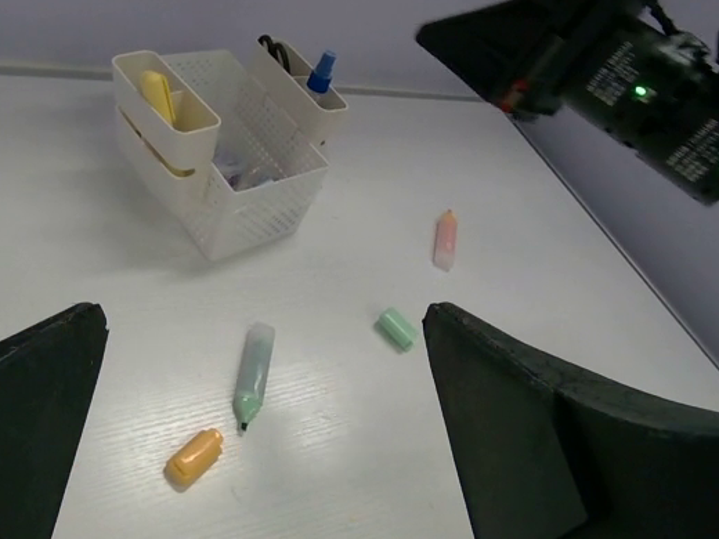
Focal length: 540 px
### What is the remaining forward travel for the fingers to reach the yellow eraser block at (x=152, y=83), in cm?
29.7cm

### What lateral offset do the fingertips have to make up to be aligned with the yellow eraser block at (x=152, y=83), in cm?
left by 9.9cm

